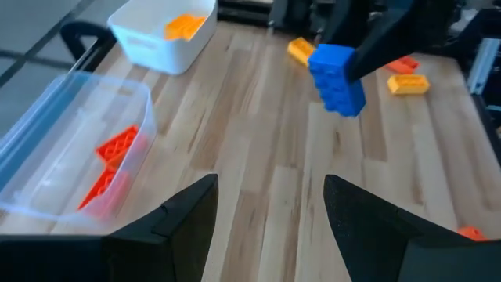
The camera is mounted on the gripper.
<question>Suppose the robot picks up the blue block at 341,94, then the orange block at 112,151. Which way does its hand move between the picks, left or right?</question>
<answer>left</answer>
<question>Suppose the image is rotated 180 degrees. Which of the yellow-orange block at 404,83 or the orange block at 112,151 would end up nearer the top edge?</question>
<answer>the orange block</answer>
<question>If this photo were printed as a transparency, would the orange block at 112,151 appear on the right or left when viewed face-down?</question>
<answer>right</answer>
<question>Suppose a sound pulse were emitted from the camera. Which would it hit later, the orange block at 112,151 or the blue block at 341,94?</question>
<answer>the orange block</answer>
